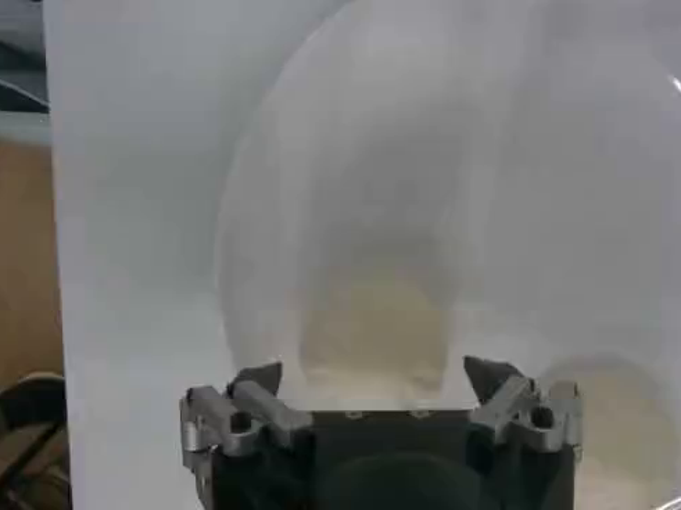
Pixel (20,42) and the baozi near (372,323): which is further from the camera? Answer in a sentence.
It would be pixel (20,42).
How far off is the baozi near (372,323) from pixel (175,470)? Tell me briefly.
Just about 14.9 cm.
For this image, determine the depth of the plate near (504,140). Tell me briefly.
About 23.0 cm.
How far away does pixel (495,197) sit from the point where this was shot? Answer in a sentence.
I'd estimate 23.7 cm.
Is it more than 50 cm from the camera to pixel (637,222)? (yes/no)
No
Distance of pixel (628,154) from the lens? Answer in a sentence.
Its depth is about 23.0 cm.
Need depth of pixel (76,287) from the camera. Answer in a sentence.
Its depth is about 25.7 cm.
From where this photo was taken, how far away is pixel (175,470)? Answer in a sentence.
It's about 27.0 cm away.
